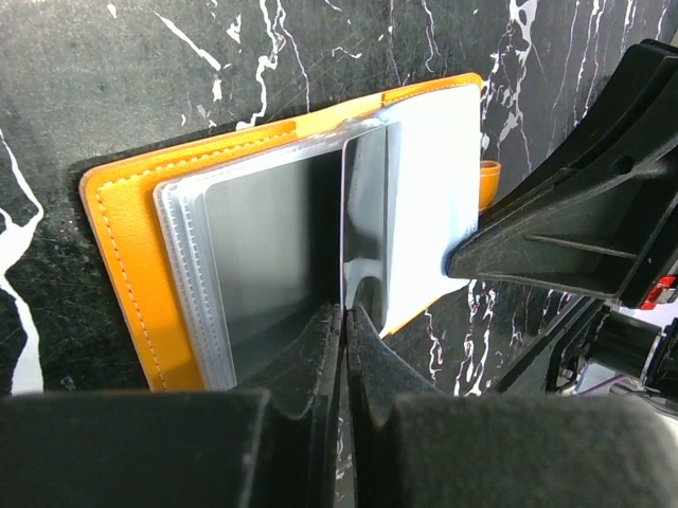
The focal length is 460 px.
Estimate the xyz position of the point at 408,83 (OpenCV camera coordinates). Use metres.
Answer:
(0.026, -0.063, 0.168)

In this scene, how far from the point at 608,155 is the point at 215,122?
0.507ft

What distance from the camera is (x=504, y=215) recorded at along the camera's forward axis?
20.0 centimetres

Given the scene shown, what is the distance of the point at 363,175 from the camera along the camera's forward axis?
15.3cm

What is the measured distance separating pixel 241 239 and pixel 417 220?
0.254 ft

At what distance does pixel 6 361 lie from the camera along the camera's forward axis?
101 mm

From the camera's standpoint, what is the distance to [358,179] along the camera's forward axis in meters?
0.152

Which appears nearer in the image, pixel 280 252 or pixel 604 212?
pixel 280 252

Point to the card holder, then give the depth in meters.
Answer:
(121, 233), 0.109 meters

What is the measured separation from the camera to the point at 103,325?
11.4 cm

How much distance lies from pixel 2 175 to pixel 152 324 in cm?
4.8

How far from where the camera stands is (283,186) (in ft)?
0.441

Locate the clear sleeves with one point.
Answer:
(269, 254)

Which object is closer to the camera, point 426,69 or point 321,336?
point 321,336

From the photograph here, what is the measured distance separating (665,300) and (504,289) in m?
0.104

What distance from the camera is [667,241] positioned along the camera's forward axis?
0.607 ft

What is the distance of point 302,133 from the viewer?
137 mm

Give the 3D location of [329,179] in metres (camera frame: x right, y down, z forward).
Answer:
(-0.003, -0.024, 0.147)
